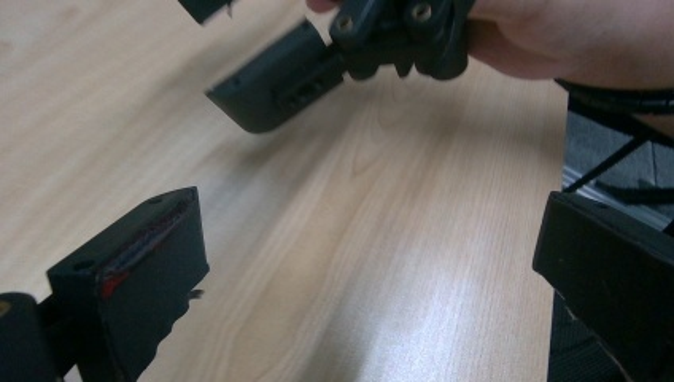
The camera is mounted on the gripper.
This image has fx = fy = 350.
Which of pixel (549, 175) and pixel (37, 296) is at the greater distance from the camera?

pixel (549, 175)

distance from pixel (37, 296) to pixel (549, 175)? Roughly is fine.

283 mm

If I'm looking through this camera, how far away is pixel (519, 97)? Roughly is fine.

272 mm

